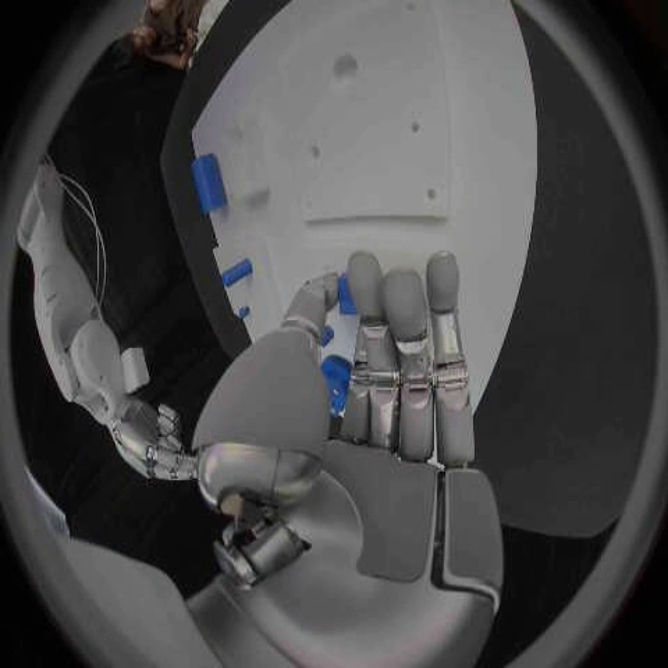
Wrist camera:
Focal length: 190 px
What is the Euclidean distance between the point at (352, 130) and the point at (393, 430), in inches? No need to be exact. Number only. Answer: 6
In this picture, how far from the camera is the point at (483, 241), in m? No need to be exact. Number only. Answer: 0.09
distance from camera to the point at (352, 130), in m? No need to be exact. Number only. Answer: 0.09
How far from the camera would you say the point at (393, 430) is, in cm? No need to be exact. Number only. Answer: 9
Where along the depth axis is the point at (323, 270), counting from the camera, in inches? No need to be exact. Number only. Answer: 6
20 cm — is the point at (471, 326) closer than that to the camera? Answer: Yes
